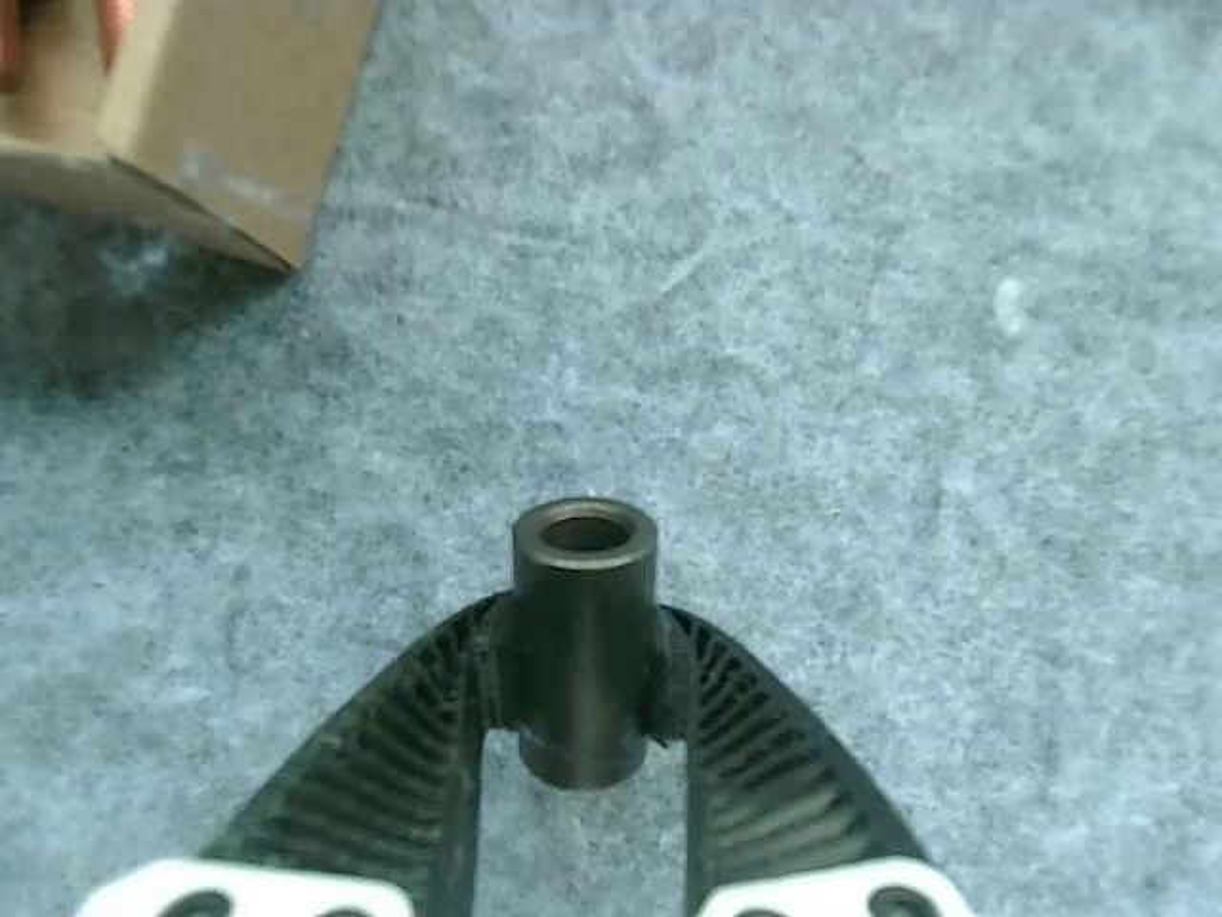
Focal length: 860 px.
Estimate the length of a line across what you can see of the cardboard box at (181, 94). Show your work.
True size ~ 5.6 cm
Opposite edges: (26, 52), (338, 137)
Size in pixels = sqrt((338 - 26)**2 + (137 - 52)**2) = 323 px
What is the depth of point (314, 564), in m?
0.142
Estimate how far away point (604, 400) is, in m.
0.143
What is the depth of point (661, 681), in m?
0.111
